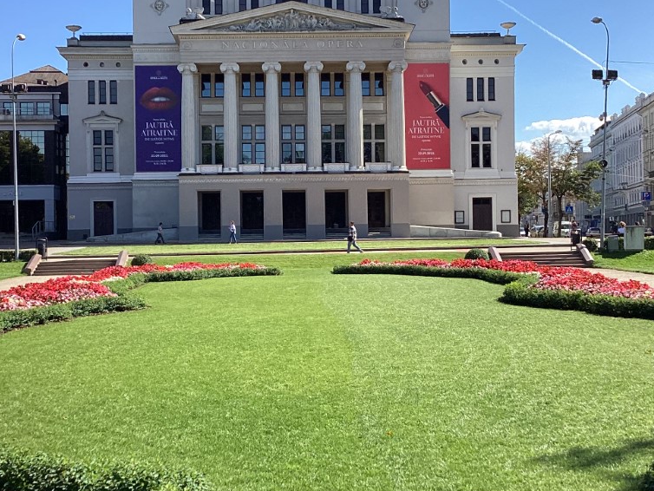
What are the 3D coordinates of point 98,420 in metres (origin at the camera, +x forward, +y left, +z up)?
(8.22, 2.70, -2.06)

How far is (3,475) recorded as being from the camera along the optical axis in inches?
222

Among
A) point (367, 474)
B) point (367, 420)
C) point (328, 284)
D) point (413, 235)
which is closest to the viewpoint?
point (367, 474)

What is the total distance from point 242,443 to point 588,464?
342 cm

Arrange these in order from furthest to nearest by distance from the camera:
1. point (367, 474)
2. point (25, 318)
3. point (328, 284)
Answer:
1. point (328, 284)
2. point (25, 318)
3. point (367, 474)

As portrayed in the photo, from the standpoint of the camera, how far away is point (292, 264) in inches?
1299

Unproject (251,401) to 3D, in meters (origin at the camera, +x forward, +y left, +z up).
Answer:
(8.98, 0.97, -1.99)

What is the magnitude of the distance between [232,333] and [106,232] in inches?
1925

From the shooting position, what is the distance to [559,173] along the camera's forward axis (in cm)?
6847

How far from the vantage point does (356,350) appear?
40.2 ft

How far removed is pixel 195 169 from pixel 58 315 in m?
39.5

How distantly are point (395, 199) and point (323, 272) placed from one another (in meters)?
27.5

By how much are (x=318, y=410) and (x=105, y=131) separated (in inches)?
2173

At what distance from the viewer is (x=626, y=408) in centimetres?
868

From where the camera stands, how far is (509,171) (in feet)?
200

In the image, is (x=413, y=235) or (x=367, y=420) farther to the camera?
(x=413, y=235)

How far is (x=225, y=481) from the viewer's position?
6.37m

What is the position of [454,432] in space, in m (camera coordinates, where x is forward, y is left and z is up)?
(7.73, -1.37, -2.02)

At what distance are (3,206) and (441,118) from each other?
47036 mm

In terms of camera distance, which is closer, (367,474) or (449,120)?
(367,474)

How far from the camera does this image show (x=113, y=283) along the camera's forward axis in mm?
22896

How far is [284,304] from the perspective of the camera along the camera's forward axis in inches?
733

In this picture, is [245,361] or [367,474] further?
[245,361]
